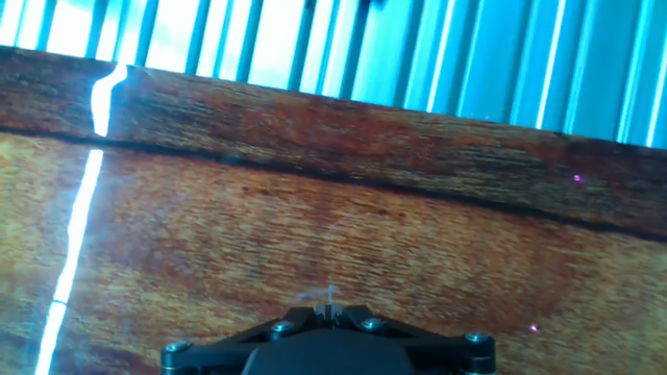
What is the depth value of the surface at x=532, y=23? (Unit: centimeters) 34.9 cm
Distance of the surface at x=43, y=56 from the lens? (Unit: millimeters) 363 mm
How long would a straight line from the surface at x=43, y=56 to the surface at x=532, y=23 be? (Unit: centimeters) 37.0 cm
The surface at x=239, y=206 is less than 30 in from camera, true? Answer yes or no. Yes
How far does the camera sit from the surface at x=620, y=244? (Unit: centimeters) 33.8 cm
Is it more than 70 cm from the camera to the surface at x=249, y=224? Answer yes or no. No
